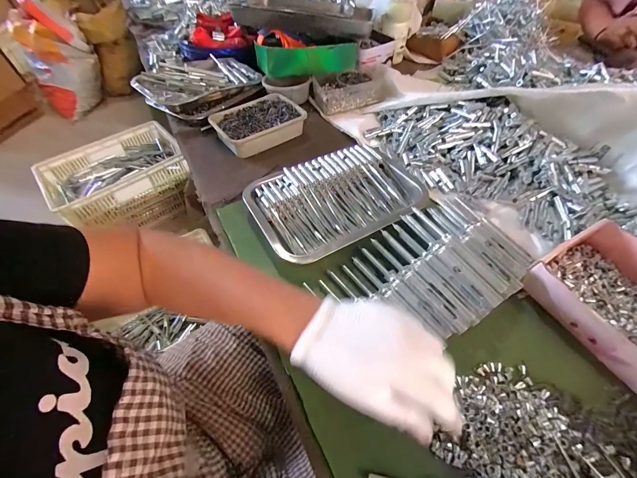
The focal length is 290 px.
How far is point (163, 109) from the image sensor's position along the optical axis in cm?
60.6

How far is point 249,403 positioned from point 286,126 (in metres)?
0.503

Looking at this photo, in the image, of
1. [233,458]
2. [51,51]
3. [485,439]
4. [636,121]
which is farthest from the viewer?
[51,51]

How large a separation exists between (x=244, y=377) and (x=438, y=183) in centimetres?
46.0

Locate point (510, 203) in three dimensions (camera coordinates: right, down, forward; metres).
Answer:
(0.309, -0.057, 0.463)

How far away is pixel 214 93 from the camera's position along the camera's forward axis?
0.636 m

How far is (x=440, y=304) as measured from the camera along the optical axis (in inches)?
12.80

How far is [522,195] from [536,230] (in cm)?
6.9

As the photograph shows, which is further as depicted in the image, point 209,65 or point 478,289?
point 209,65

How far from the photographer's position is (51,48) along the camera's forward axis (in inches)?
56.91

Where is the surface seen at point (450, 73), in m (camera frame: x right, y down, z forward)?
(0.353, -0.441, 0.764)

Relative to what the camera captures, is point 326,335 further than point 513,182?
No

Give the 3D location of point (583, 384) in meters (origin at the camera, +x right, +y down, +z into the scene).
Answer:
(0.290, 0.159, 0.313)

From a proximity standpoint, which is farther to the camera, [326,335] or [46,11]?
[46,11]

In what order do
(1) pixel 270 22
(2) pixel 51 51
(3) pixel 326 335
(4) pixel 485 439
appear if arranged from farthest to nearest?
(2) pixel 51 51 > (1) pixel 270 22 > (4) pixel 485 439 > (3) pixel 326 335

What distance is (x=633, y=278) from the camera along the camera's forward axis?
36.8 cm

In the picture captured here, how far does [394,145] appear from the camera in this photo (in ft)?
1.876

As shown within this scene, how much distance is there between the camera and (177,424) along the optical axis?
23.5cm

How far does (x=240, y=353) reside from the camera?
18.04 inches

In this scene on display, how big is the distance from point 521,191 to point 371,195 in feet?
0.818

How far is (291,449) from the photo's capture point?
43.8cm

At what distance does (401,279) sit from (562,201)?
32.7cm

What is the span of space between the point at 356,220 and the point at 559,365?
30.6 cm
